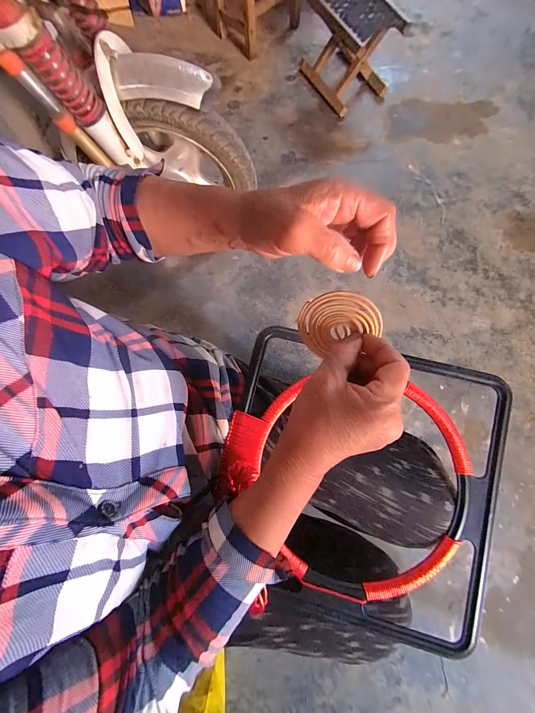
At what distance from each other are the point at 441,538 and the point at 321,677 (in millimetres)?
643

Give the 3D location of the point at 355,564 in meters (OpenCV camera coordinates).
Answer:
(0.120, 0.283, 0.361)

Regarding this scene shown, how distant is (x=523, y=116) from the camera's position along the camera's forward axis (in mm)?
1007

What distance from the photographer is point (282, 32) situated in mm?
1061

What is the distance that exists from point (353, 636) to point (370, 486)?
0.18 m

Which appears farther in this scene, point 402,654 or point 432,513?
point 402,654

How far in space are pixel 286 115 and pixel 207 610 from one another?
1330 millimetres

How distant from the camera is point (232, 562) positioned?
0.21 metres

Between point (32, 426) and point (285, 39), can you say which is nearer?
point (32, 426)

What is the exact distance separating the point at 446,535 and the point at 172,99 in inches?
30.80

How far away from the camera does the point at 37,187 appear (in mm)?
221

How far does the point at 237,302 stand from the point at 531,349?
927mm

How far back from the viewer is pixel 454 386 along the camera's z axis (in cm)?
79.9

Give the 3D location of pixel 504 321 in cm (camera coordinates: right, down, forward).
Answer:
(74.6, -11.0, 83.4)

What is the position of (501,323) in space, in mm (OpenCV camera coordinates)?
(737, -102, 832)

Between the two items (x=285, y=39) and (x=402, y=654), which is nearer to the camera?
(x=402, y=654)

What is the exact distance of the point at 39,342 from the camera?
0.18m

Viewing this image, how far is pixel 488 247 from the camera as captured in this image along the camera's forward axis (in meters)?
0.89

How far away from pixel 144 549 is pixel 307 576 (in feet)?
0.66

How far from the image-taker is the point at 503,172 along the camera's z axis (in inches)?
37.23

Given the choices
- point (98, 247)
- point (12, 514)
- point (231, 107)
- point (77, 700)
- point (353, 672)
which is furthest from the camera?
point (231, 107)

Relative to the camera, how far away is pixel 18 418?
6.29 inches

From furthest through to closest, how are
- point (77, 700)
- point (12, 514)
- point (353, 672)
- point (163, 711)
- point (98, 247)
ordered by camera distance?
point (353, 672) → point (98, 247) → point (163, 711) → point (77, 700) → point (12, 514)
